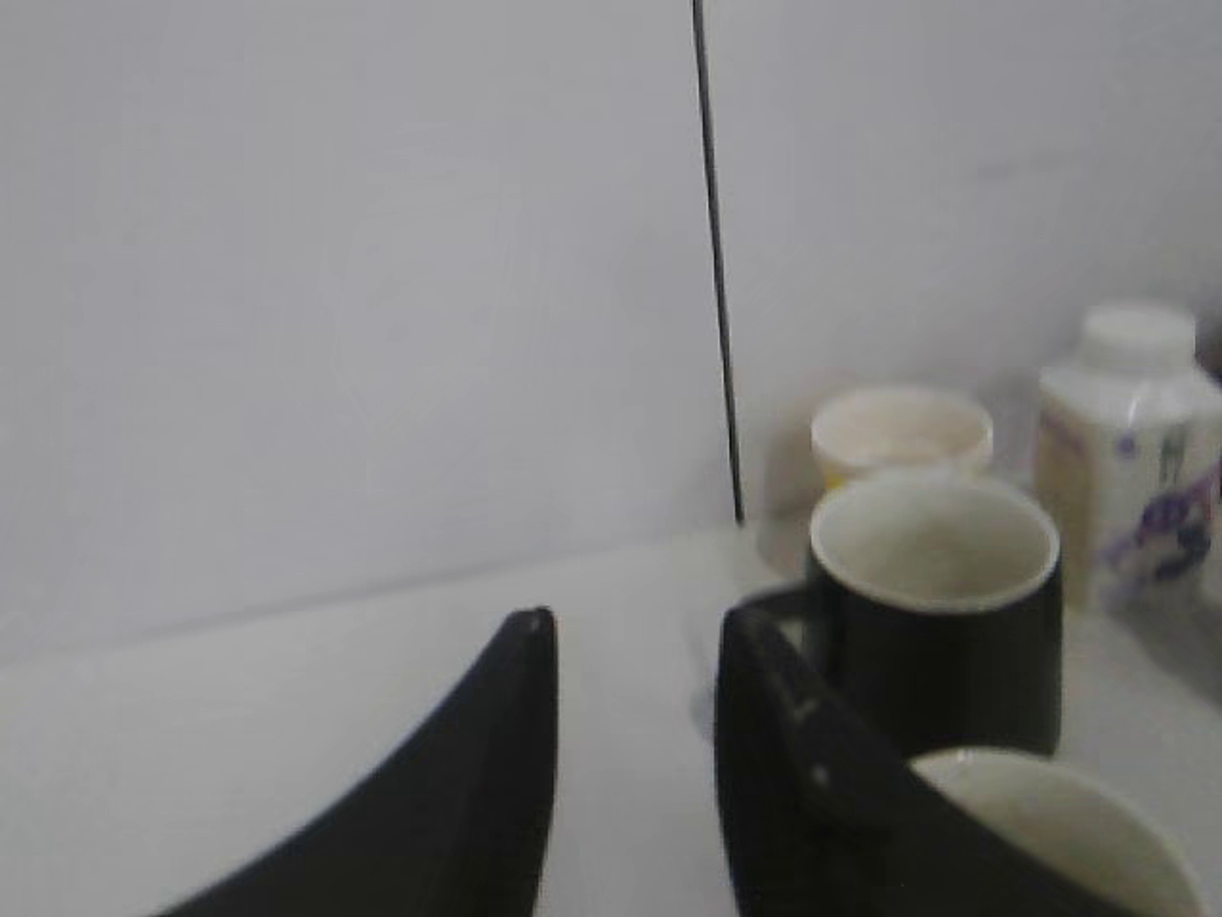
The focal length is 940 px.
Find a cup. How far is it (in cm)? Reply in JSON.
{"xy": [936, 572], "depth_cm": 36.3}
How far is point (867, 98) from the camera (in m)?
0.41
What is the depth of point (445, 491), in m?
0.46
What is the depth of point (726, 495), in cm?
48.5
